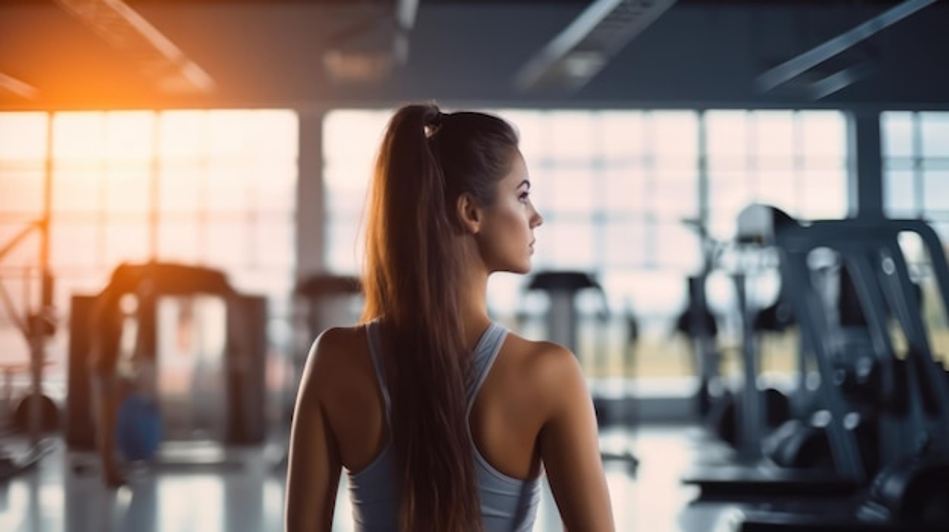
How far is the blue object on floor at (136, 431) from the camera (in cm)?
537.1
